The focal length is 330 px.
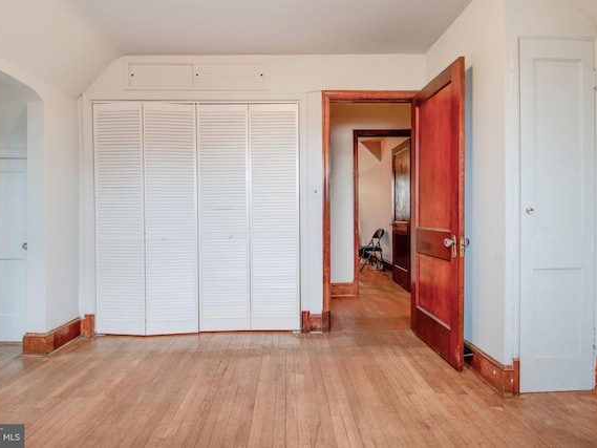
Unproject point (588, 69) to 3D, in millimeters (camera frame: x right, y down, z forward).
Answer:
(1736, -926, 2062)

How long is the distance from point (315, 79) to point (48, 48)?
2.09 m

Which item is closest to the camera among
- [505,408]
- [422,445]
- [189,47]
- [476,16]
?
[422,445]

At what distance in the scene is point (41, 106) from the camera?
256 cm

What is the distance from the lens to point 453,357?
2.35 m

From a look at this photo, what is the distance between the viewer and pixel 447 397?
6.61 feet

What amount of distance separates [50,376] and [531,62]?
3.69m

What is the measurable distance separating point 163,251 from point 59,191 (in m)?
0.97

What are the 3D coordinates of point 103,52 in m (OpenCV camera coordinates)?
(-1.65, -1.45, 2.77)

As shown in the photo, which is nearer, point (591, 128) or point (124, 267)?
point (591, 128)

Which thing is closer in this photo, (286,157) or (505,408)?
(505,408)

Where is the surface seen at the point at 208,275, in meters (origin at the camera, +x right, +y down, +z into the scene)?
(-0.83, 0.47, 3.04)

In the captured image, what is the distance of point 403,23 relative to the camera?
8.46 feet

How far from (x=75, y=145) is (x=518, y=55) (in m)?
3.46

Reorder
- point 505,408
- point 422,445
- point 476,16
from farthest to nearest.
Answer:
point 476,16
point 505,408
point 422,445

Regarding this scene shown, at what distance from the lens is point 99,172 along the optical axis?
297 cm

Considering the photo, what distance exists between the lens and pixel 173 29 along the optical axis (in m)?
2.56

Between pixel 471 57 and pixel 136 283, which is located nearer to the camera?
pixel 471 57

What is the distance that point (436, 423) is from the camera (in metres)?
1.77

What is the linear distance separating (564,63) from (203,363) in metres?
3.08

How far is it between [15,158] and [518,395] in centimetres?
415

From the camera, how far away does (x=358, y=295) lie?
14.9 ft

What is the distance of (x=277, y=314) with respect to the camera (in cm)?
307
